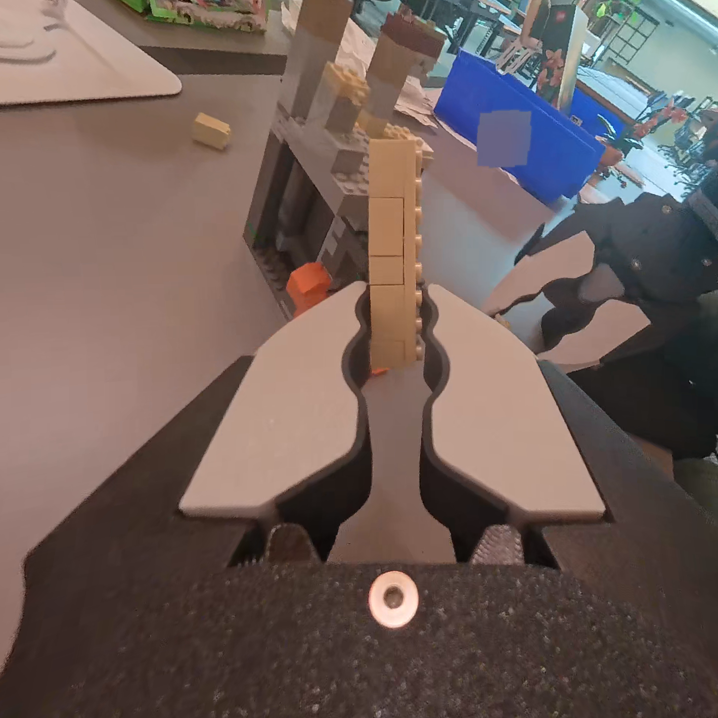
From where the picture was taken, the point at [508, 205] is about 53 centimeters away.
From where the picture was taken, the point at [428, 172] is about 48 centimeters away.
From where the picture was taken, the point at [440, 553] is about 21 centimeters away.
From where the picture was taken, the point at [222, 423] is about 8 centimeters away.
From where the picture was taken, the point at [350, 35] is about 52 centimeters away.
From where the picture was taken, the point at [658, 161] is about 208 centimeters away.
